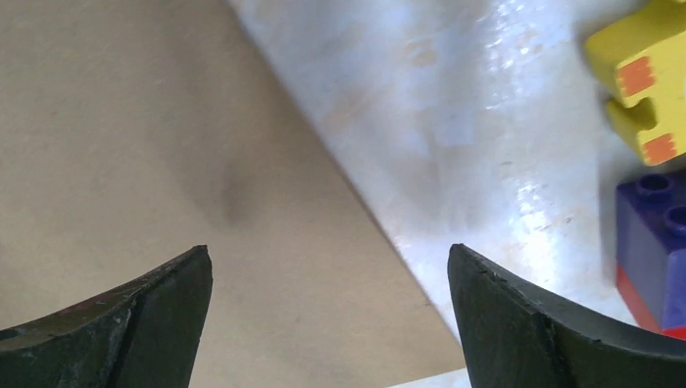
Q: Looking at this photo, what's the depth of the surface at [312, 202], in cm? Digits only.
A: 15.3
Q: I want to know how far the surface at [466, 328] is from the surface at [569, 366]. I need it in cm. Digits only.
A: 5.6
Q: I'd like the distance from the camera to the surface at [394, 352]. I need it in cm. Digits only.
A: 21.0
